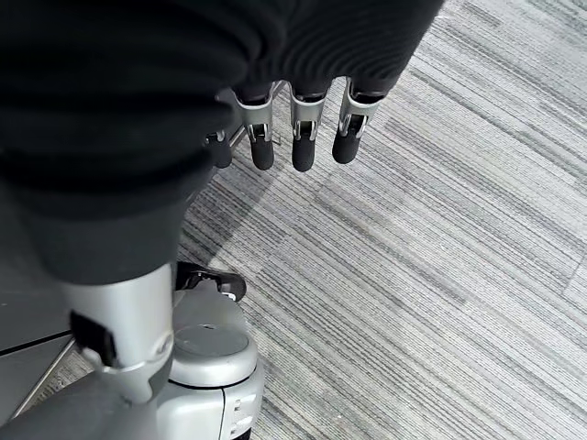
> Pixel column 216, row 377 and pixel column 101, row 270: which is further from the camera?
Pixel column 216, row 377.
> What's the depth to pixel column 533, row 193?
54 cm.
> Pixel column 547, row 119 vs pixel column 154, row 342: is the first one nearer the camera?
No.
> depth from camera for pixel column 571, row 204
53 cm.
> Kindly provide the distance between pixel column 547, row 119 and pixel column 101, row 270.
78 cm.
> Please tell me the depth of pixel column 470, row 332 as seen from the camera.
52 cm.
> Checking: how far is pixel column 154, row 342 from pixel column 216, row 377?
12 cm.
